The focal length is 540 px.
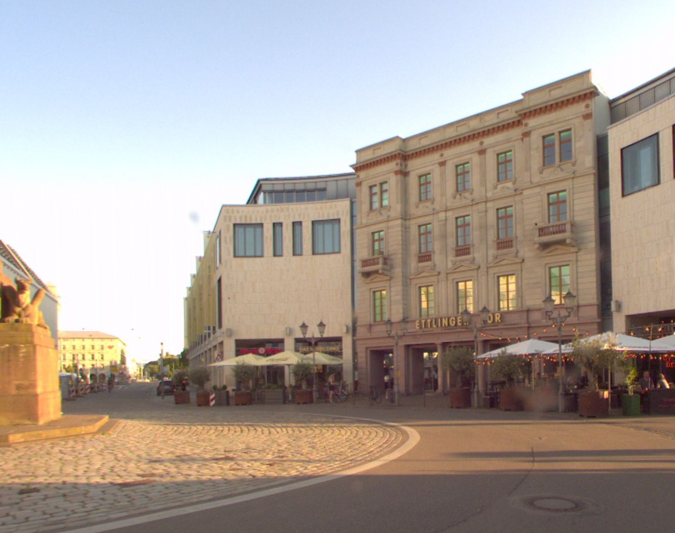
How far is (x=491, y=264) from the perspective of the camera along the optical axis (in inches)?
1261

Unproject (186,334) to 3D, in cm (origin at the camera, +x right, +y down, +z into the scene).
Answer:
(-1948, 923, 7406)

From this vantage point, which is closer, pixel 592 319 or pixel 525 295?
pixel 592 319

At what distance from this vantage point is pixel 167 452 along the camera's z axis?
9.96 meters

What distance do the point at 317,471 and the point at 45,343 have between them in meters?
9.82

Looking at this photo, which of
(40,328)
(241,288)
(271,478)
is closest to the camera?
(271,478)

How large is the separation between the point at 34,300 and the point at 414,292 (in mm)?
24916

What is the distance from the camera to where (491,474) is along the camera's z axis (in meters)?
7.11

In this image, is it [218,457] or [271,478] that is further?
[218,457]

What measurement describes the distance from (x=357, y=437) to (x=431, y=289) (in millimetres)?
24982

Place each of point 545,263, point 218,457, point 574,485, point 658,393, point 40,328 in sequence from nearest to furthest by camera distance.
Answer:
point 574,485
point 218,457
point 40,328
point 658,393
point 545,263

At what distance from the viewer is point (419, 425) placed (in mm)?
14706

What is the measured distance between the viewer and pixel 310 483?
6.84m

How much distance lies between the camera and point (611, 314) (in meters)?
26.9

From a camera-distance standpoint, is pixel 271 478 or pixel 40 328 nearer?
pixel 271 478

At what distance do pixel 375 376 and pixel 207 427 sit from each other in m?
23.6

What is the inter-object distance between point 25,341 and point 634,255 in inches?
996

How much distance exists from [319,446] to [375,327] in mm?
26783

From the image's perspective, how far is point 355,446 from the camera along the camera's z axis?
1029cm

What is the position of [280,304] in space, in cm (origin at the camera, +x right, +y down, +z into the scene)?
(-396, 289, 4074)

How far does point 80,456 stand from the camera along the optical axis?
31.7 ft

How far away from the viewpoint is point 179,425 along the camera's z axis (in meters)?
16.2

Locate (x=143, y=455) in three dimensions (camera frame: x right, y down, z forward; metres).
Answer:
(-3.40, 3.33, 9.66)
